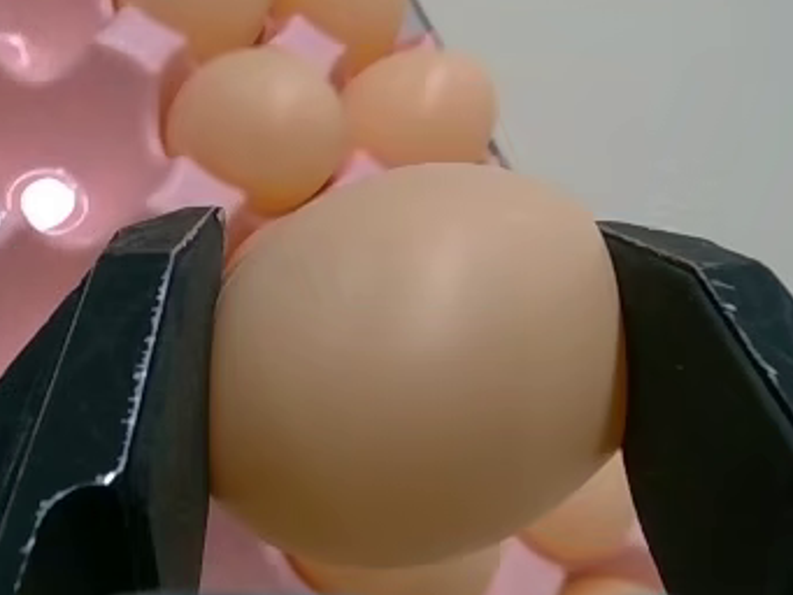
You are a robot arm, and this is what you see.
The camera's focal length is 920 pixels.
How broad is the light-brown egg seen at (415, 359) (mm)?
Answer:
The light-brown egg seen at (415, 359): about 38 mm.
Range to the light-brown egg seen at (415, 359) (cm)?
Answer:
Depth: 7.9 cm.
